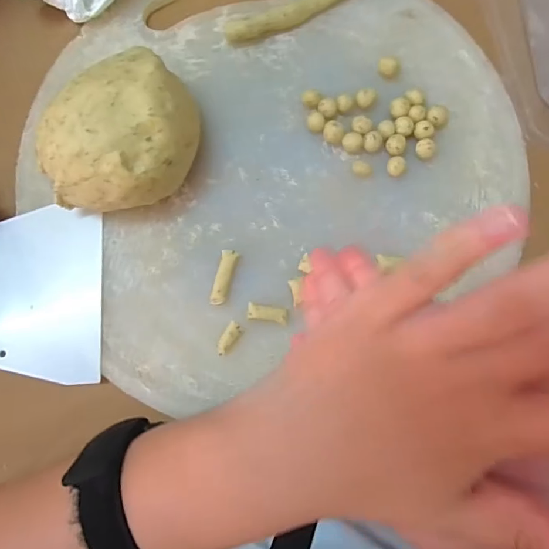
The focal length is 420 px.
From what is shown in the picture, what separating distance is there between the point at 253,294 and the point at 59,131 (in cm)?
15.0

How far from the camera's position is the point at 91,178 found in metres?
0.238

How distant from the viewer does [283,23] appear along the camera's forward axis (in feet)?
0.985

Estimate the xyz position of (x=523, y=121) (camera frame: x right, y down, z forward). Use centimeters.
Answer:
(18.3, -11.4, 31.5)

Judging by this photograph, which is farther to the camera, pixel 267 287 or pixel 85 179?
pixel 267 287

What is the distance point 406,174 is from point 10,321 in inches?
11.12

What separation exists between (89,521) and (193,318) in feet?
0.421

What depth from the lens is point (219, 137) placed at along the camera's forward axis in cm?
29.6

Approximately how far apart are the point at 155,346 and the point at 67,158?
0.416 ft

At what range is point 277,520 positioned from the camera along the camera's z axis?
0.514 feet

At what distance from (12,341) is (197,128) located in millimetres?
184

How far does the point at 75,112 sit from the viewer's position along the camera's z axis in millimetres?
230

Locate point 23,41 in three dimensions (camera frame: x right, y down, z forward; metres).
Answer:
(-0.196, -0.182, 0.314)

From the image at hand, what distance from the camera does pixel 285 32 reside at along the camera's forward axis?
0.309 m

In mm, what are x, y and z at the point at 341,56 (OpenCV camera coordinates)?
(48, -163, 308)

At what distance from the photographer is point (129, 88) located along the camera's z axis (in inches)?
9.26

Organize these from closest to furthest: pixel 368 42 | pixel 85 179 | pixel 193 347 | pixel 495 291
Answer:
pixel 495 291
pixel 85 179
pixel 193 347
pixel 368 42

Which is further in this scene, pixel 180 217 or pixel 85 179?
pixel 180 217

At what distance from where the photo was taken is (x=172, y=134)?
244 millimetres

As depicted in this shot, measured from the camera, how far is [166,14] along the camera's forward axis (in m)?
0.313

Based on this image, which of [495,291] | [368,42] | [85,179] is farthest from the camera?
[368,42]

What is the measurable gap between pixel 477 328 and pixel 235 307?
170 mm
